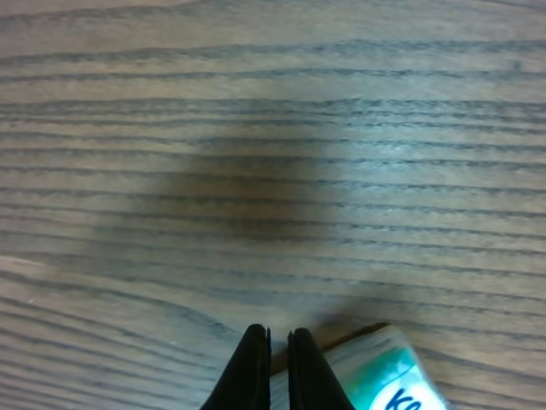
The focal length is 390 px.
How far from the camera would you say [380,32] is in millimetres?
135

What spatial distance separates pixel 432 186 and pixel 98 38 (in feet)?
0.431

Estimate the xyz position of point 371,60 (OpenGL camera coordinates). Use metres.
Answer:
(0.035, 0.051, -0.136)

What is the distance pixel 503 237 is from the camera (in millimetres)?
136

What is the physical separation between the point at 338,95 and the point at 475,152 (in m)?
0.053

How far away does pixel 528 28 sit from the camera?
131mm

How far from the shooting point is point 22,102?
0.478 ft

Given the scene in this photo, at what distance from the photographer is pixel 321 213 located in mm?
140

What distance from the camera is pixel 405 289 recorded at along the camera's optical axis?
14.0cm

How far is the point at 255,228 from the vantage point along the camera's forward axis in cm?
14.2

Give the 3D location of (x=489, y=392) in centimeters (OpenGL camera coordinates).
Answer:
(8.0, -7.0, -14.0)

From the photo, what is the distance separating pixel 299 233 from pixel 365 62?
6.5 centimetres

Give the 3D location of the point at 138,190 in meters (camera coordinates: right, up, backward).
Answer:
(-0.049, 0.005, -0.145)

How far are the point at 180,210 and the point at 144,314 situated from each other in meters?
0.042

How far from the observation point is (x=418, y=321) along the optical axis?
14.0cm

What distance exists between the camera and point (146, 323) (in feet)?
0.484

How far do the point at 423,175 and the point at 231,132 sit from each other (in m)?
0.070

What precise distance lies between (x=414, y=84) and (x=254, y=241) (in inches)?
3.15
